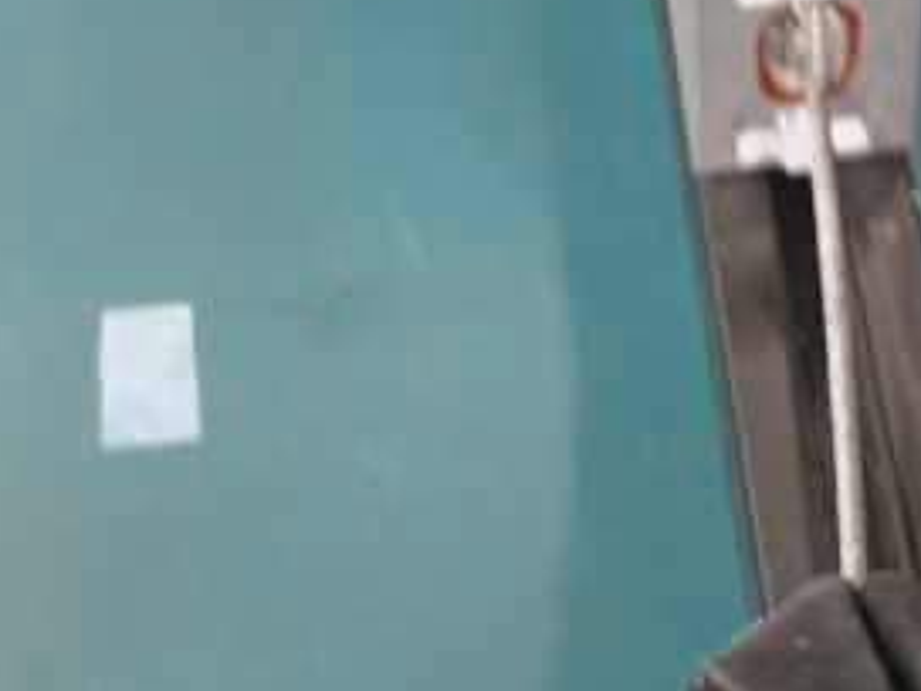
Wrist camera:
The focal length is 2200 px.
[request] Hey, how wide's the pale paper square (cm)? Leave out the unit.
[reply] 1.1
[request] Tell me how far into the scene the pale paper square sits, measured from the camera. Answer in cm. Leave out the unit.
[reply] 23.9
